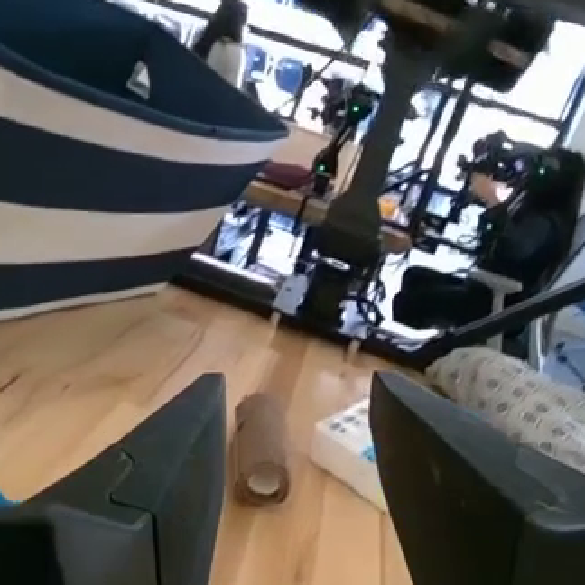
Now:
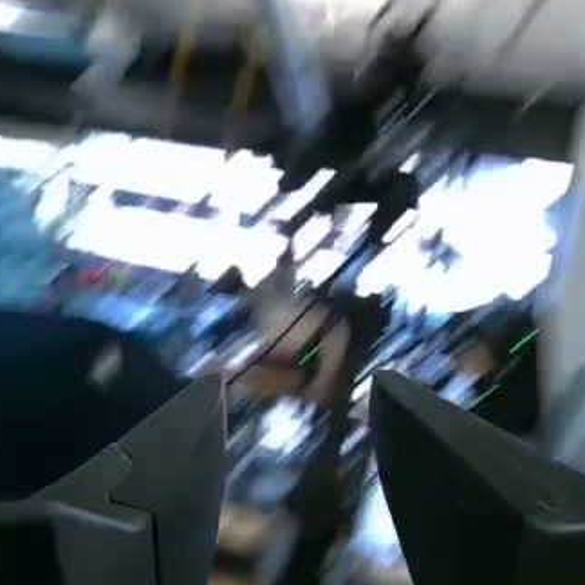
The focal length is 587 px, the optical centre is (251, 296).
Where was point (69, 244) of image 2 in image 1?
hidden
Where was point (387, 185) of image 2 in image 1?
moved
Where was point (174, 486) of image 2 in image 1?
on the gripper
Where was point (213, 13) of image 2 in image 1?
out of view
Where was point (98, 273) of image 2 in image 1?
hidden
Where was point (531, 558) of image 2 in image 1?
on the gripper
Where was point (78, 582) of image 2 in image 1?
on the gripper
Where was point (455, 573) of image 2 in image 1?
on the gripper
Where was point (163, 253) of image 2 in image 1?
hidden
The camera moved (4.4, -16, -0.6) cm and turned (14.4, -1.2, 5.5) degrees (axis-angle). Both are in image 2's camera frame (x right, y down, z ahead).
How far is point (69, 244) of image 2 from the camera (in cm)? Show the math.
Same point in image 1: hidden, so can't triangulate
Depth ≈ 429.8 cm
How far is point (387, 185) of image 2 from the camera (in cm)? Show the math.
Same point in image 1: it moved, so can't triangulate
Depth ≈ 56.6 cm
